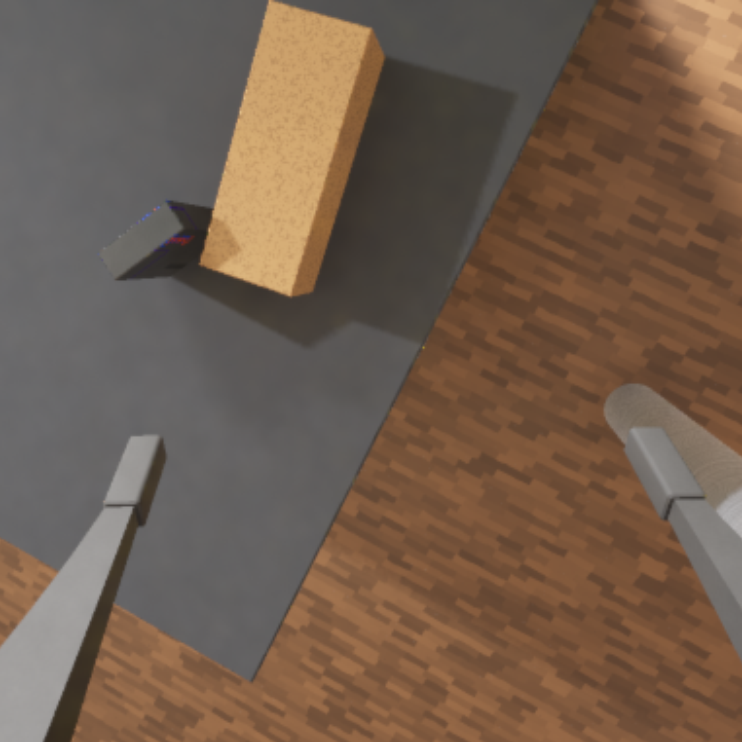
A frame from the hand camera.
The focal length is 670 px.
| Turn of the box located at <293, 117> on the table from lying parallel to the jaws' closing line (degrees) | 71 deg |
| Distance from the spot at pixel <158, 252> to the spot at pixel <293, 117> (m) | 0.11 meters |
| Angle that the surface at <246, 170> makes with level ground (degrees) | 0 deg |
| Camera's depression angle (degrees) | 77 deg |
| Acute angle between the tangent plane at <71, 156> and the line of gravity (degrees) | 90 deg |
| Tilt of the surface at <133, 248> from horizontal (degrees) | 1 deg |
